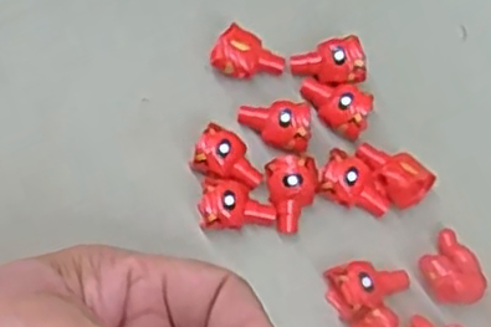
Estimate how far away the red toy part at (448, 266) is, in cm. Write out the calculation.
Endpoints: (437, 237), (485, 290)
Actual span ~ 2.4 cm
Span in the image = sqrt((485 - 437)**2 + (290 - 237)**2) = 72 px
Focal length ~ 790 px
Distance = focal length * actual span / span in the image = 790 * 2.4 / 72 = 26.3 cm
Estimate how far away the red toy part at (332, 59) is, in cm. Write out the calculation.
Endpoints: (290, 70), (366, 56)
Actual span ~ 2.7 cm
Span in the image = sqrt((366 - 290)**2 + (70 - 56)**2) = 77 px
Distance = focal length * actual span / span in the image = 790 * 2.7 / 77 = 27.7 cm
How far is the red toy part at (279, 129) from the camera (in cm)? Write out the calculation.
Endpoints: (237, 120), (311, 120)
Actual span ~ 2.6 cm
Span in the image = 311 - 237 = 74 px
Distance = focal length * actual span / span in the image = 790 * 2.6 / 74 = 27.8 cm
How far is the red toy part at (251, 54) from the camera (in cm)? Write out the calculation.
Endpoints: (217, 37), (280, 74)
Actual span ~ 2.6 cm
Span in the image = sqrt((280 - 217)**2 + (74 - 37)**2) = 73 px
Distance = focal length * actual span / span in the image = 790 * 2.6 / 73 = 28.1 cm
